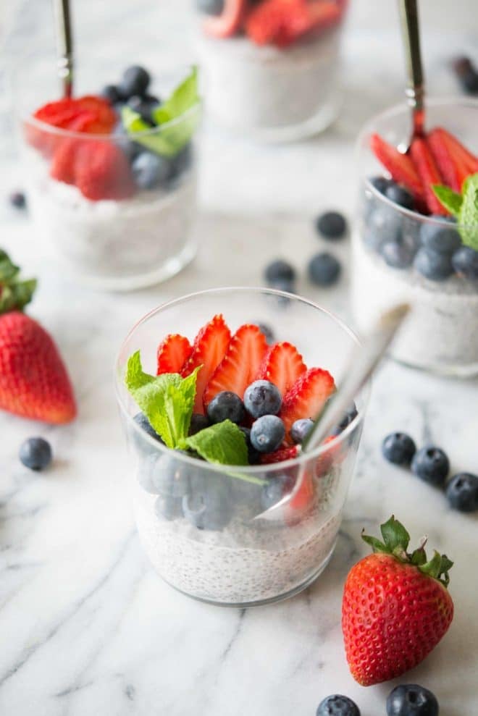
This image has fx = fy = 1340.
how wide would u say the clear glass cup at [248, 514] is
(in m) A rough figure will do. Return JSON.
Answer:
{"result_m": 0.07}
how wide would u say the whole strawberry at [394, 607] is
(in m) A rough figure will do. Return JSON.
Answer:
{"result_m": 0.04}
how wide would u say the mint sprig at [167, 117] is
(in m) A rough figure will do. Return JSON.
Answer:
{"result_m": 0.03}
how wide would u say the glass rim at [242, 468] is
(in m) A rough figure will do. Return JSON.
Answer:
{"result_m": 0.08}
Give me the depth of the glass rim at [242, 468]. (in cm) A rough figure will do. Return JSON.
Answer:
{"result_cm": 42}
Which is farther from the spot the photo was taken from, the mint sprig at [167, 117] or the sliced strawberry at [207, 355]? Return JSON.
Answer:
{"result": "mint sprig"}
